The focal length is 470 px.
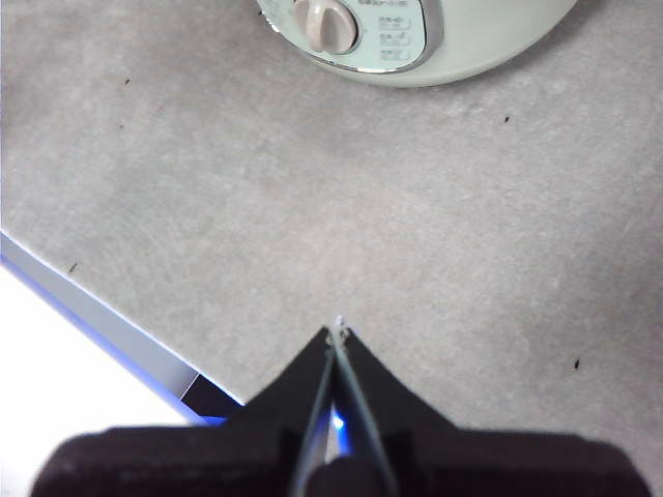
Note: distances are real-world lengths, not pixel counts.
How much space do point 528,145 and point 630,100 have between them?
7.3 cm

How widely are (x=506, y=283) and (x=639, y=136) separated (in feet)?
0.43

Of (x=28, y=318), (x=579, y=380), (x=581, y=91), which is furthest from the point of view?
(x=28, y=318)

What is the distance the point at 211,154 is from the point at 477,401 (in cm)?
25.5

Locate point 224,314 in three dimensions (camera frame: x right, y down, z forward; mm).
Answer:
(-80, 46, 322)

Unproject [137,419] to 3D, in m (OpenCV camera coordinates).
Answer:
(-0.137, 0.117, 0.317)

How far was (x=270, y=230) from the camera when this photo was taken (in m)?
0.33

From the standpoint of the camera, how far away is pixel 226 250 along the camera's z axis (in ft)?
1.10

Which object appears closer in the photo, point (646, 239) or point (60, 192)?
point (646, 239)

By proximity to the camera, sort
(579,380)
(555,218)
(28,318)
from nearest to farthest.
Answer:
1. (579,380)
2. (555,218)
3. (28,318)

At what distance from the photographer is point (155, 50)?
39.3 centimetres

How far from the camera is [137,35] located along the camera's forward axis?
0.40m

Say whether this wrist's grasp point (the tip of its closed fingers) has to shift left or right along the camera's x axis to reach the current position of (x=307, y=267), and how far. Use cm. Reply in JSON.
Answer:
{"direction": "left", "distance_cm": 2.2}

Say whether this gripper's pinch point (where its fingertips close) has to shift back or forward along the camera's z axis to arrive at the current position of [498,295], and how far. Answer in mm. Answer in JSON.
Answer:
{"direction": "forward", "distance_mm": 161}

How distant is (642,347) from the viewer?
0.27 meters

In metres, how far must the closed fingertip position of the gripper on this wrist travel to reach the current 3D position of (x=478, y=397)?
0.18

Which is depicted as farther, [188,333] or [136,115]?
[136,115]

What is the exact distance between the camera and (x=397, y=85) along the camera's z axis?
31.8 centimetres

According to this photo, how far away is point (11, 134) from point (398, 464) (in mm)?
450

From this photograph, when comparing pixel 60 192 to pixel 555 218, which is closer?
pixel 555 218

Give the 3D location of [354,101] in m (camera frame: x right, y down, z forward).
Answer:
(0.011, -0.109, 0.350)

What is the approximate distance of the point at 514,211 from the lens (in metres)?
0.31

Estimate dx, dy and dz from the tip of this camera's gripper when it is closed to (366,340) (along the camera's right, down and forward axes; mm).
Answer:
(17, 34, 168)

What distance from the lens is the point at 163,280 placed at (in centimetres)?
33.6

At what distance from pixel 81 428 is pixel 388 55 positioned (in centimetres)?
31.8

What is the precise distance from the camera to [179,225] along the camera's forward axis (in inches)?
13.63

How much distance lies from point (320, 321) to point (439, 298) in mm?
79
